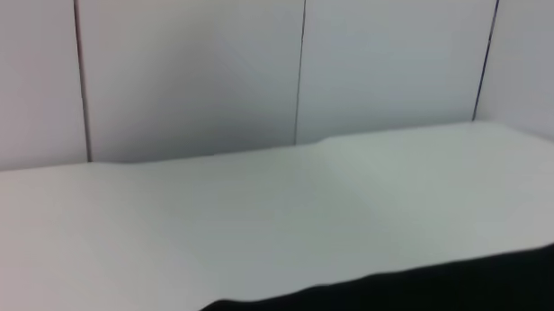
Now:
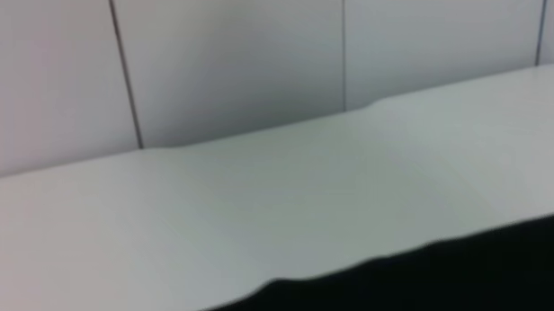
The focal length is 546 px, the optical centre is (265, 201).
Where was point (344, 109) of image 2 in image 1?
[295, 143]
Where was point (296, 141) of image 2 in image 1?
[247, 169]
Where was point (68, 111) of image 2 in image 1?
[18, 118]
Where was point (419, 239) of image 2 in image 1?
[359, 271]
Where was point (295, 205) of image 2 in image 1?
[243, 230]
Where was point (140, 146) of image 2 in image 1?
[89, 160]
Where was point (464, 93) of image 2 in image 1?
[406, 139]
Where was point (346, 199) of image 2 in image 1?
[293, 228]
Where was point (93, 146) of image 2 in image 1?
[41, 155]
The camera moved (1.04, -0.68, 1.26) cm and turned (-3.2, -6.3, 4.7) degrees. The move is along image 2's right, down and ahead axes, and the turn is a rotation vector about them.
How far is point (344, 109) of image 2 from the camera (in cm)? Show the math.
Same point in image 1: (295, 143)
Lens distortion: small
Without the rotation = (295, 143) rotated by (3.2, 6.3, -4.7) degrees = (350, 106)
Disparity in x = 350 − 344 = 6 px, too small to triangulate
Estimated depth ≈ 90.3 cm
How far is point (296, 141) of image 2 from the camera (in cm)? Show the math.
Same point in image 1: (247, 169)
Lens distortion: small
Without the rotation = (247, 169) rotated by (3.2, 6.3, -4.7) degrees = (303, 137)
Disparity in x = 303 − 296 = 7 px, too small to triangulate
Estimated depth ≈ 76.2 cm
